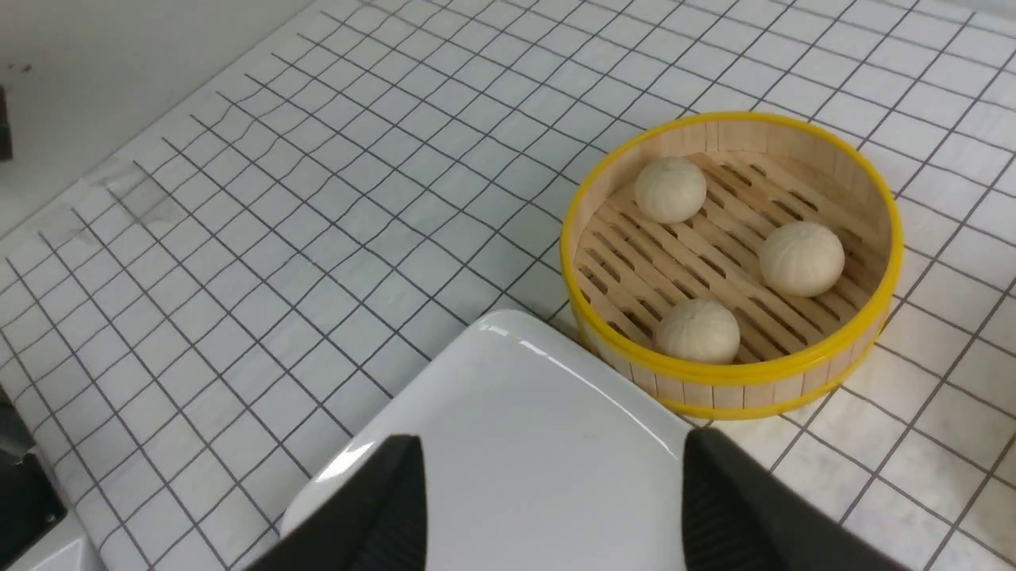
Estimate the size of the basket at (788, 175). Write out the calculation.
Real size ≈ 21.0 cm
Edges: (562, 265), (899, 265)
Size in pixels = 899 - 562 = 337 px
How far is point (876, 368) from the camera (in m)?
0.470
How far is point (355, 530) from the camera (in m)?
0.085
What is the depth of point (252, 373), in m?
0.605
